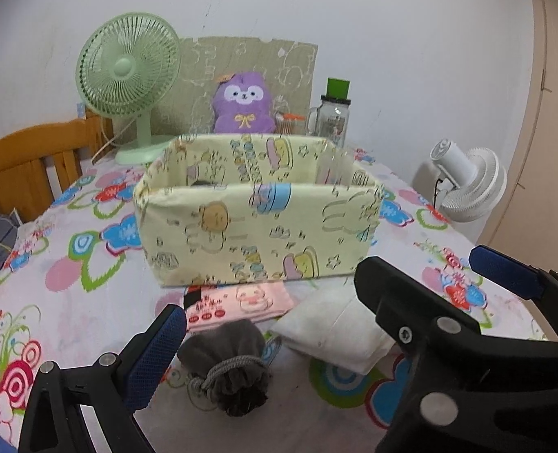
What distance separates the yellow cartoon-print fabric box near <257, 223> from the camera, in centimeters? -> 18.0 centimeters
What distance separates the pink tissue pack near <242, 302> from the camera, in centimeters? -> 19.2 centimeters
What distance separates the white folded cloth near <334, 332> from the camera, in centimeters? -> 13.8 centimeters
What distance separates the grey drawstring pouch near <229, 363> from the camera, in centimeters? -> 12.1 centimeters
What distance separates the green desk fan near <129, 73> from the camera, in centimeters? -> 32.5 centimeters
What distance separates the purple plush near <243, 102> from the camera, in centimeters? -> 50.9 centimeters
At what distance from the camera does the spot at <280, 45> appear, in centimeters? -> 53.0 centimeters
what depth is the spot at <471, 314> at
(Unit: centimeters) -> 19.8 centimeters
